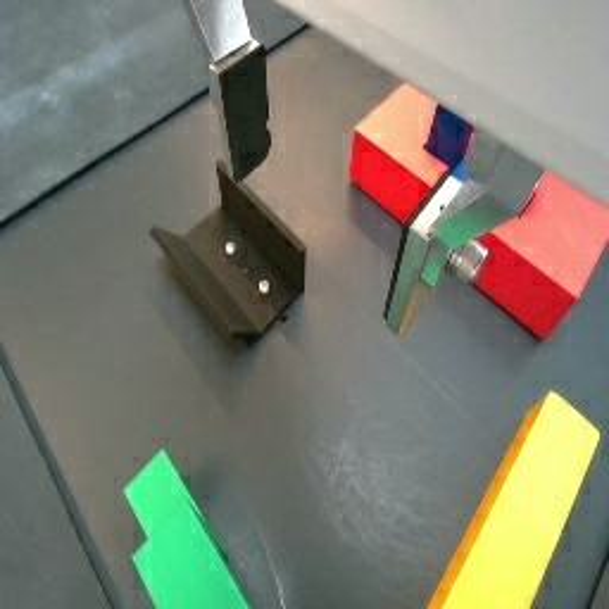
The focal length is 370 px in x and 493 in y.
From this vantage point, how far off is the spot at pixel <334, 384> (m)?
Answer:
approximately 0.317 metres
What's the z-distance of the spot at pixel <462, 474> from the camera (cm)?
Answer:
approximately 28.5 centimetres
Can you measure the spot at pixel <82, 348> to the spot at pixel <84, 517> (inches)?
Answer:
approximately 4.4 inches
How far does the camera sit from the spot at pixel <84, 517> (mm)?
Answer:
approximately 271 millimetres
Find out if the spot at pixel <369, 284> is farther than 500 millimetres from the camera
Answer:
no
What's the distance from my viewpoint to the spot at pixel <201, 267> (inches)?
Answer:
approximately 13.8 inches
